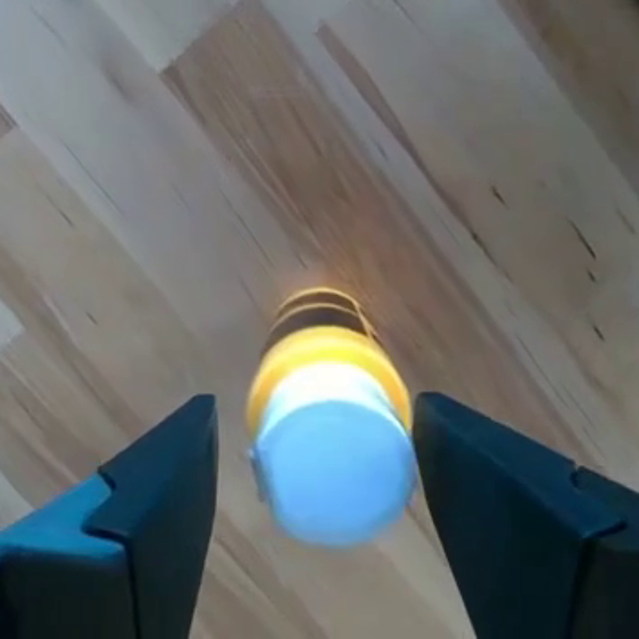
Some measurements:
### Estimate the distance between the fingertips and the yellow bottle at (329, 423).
1.9 centimeters

